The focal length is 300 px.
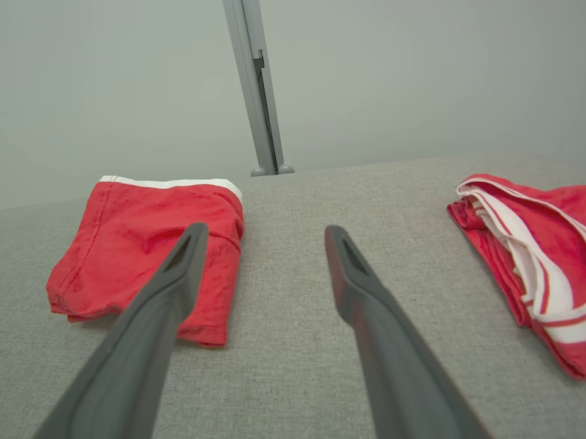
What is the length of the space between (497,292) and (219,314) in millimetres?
202

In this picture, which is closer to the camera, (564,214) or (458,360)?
(458,360)

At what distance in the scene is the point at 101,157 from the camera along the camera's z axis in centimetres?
74.8

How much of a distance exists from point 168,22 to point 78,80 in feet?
0.882

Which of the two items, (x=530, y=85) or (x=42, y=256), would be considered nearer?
(x=42, y=256)

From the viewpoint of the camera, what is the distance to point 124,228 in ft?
0.839

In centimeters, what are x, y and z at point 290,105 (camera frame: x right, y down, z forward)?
(-0.7, -25.1, 65.4)

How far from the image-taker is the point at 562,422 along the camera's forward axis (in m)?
0.161

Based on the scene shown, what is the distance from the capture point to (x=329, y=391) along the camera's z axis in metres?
0.184

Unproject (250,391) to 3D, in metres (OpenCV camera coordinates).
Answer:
(-0.027, 0.109, 0.187)

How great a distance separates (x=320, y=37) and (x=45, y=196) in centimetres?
88.9

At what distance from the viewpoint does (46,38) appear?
1.934 ft

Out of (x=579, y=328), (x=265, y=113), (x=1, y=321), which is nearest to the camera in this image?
(x=579, y=328)

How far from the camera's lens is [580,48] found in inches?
21.94

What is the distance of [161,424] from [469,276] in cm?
24.2

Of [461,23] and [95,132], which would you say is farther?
[95,132]

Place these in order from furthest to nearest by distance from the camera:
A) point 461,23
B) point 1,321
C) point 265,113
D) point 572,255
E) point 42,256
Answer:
1. point 265,113
2. point 461,23
3. point 42,256
4. point 1,321
5. point 572,255

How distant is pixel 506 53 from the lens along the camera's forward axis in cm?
57.2

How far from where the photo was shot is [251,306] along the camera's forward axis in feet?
0.775

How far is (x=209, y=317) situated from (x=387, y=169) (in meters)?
0.316

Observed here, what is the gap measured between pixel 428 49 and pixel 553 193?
0.426 meters

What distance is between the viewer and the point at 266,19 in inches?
22.07

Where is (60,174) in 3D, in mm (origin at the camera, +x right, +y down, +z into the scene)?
(-663, -128, 789)
